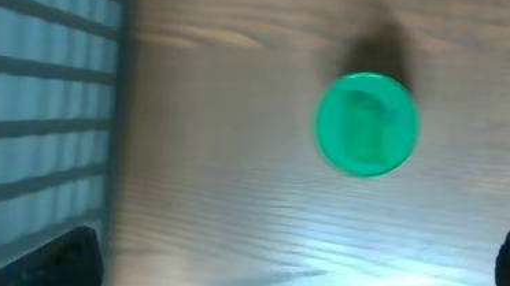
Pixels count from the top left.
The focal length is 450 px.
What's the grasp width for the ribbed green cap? That'd be about 0.062 meters.
